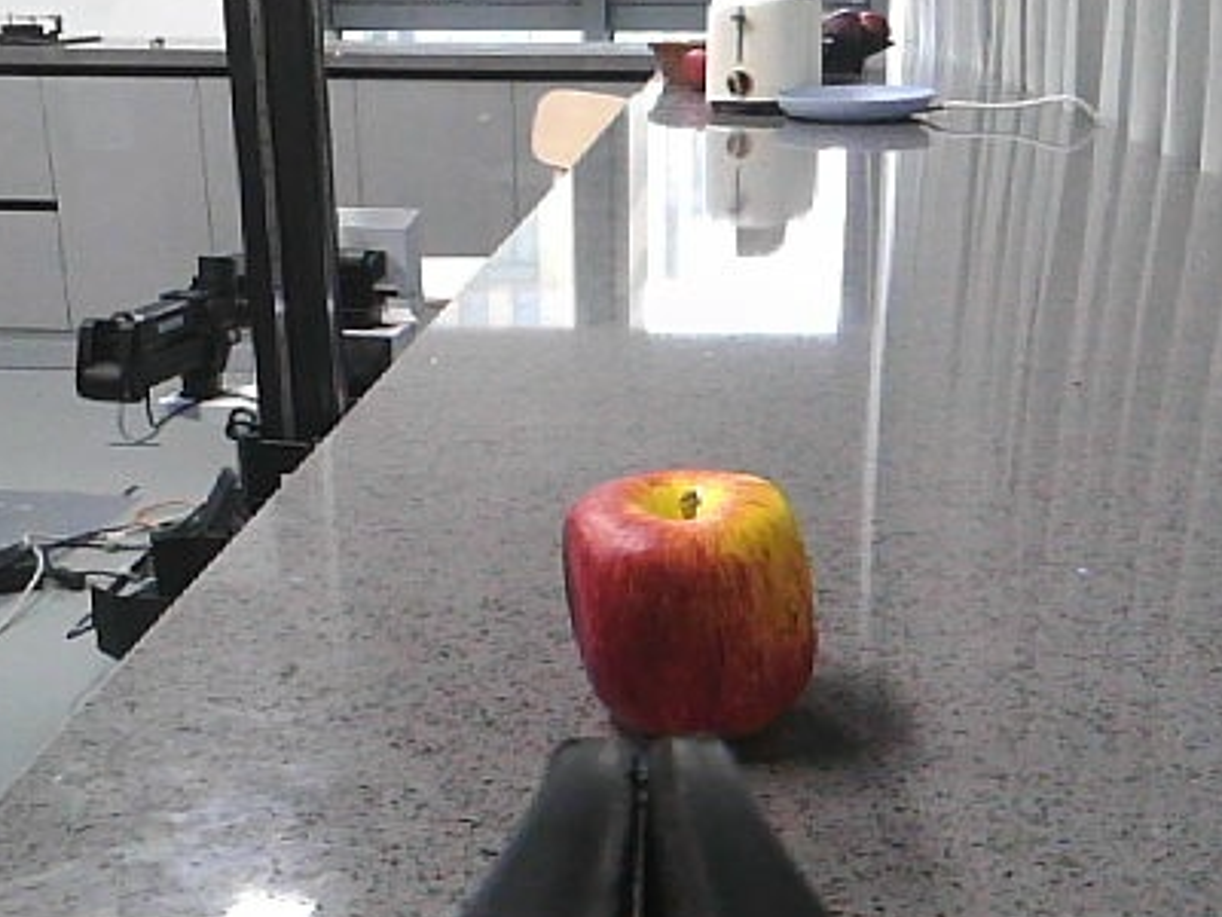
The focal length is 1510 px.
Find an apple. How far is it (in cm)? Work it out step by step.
Position in the image: (685, 557)
Opposite edges: (569, 603), (811, 603)
Size in the image = 811 - 569 = 242 px
Physical size ≈ 6.3 cm
Distance from the camera = focal length · physical size / size in the image = 1510 · 6.3 / 242 = 39.3 cm
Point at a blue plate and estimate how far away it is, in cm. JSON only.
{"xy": [820, 105], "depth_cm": 213.6}
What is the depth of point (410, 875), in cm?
34.2
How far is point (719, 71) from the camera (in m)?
2.308
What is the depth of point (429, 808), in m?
0.369
